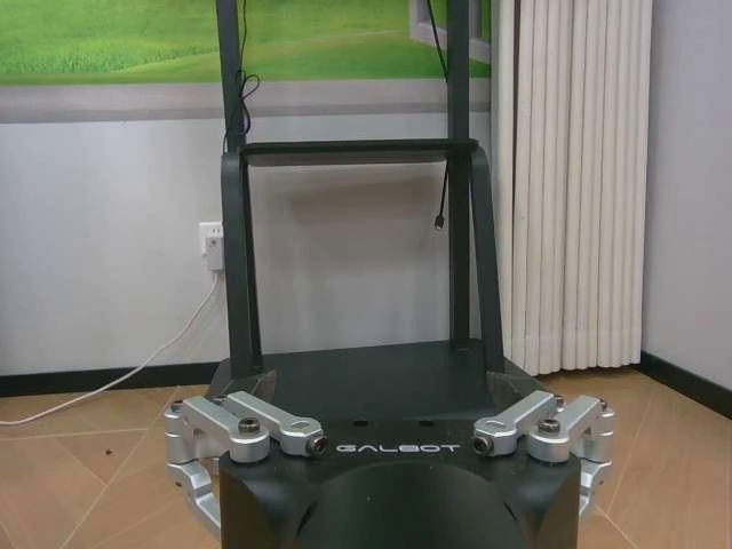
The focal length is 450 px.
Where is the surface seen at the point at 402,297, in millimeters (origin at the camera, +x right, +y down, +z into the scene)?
(115, 60, 1232)

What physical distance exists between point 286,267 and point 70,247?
54.7 centimetres

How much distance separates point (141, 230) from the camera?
3.741 ft

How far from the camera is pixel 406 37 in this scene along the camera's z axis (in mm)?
1123

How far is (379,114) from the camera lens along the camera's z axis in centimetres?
115.0

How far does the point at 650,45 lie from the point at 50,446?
163.3 cm

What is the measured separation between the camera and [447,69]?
42.70 inches

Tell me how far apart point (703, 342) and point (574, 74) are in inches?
26.64

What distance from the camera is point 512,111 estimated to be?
3.461ft

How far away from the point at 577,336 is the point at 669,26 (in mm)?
754

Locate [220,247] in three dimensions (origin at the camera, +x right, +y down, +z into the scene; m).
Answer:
(-0.350, -0.072, 1.122)

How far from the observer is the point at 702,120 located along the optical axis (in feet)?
3.136

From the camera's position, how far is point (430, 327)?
1.250 m

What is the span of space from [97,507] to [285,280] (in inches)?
25.12

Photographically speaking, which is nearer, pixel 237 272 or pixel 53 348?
pixel 237 272

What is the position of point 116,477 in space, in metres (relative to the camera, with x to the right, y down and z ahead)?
(-0.442, 0.365, 0.803)

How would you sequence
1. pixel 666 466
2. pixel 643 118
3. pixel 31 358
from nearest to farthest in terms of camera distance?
1. pixel 666 466
2. pixel 643 118
3. pixel 31 358

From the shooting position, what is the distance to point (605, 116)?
3.465 ft

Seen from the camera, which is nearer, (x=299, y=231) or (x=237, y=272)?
(x=237, y=272)

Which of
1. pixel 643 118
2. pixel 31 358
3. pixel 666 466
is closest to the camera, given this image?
pixel 666 466

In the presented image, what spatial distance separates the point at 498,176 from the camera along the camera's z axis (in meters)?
1.084

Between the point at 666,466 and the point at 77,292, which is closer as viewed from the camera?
the point at 666,466

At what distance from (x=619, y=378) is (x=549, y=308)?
0.275m
